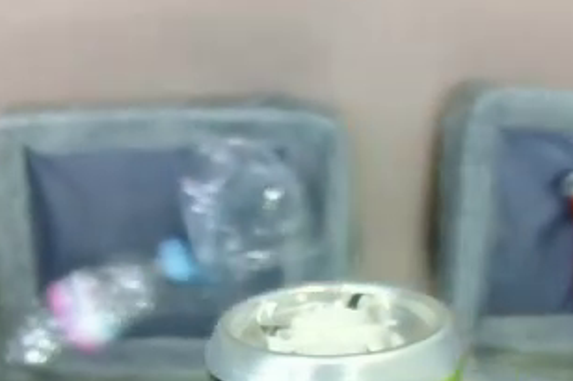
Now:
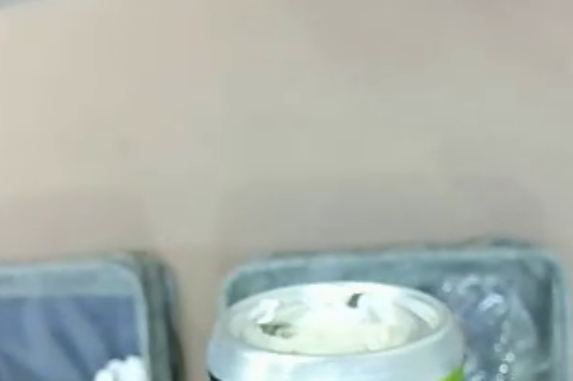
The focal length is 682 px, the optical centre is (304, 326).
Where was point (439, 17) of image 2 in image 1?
out of view
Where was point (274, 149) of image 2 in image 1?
out of view
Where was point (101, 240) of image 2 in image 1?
out of view
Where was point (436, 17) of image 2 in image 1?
out of view
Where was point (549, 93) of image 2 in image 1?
out of view
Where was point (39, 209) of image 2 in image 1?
out of view
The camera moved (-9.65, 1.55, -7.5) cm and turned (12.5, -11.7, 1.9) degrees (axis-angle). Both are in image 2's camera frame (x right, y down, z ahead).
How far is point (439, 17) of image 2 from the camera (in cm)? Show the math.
Match in image 1: out of view, so can't triangulate
Depth ≈ 57.2 cm
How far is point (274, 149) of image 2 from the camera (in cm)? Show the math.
Match in image 1: out of view, so can't triangulate
Depth ≈ 61.2 cm
